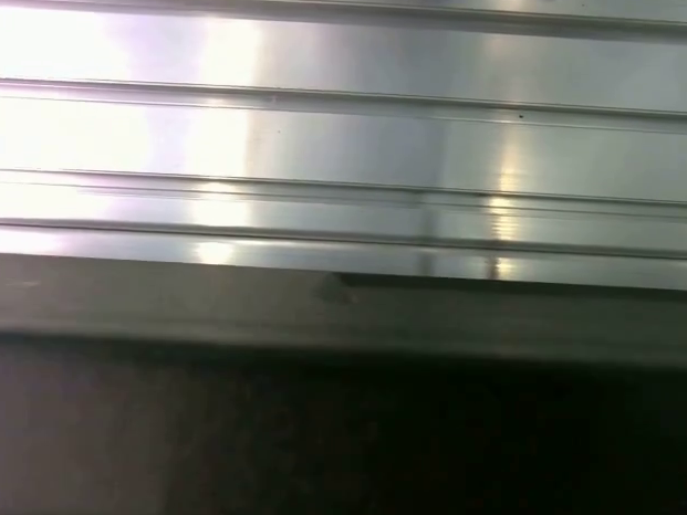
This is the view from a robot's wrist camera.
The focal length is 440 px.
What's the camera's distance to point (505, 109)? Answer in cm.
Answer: ~19.5 cm
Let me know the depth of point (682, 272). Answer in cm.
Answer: ~20.0 cm
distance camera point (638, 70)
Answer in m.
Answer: ~0.190 m
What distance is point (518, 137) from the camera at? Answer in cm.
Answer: ~19.7 cm
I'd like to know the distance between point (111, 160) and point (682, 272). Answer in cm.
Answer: ~26.4 cm
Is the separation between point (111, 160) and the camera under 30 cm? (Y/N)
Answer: Y
